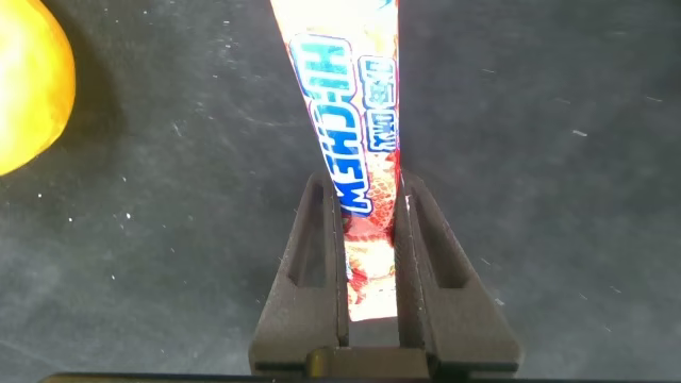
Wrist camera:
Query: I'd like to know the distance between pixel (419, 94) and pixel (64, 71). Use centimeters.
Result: 10.4
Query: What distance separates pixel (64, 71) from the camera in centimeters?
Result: 9.3
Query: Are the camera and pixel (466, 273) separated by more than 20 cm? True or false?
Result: False.
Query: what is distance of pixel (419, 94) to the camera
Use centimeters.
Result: 11.6
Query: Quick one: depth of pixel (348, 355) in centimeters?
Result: 6.3
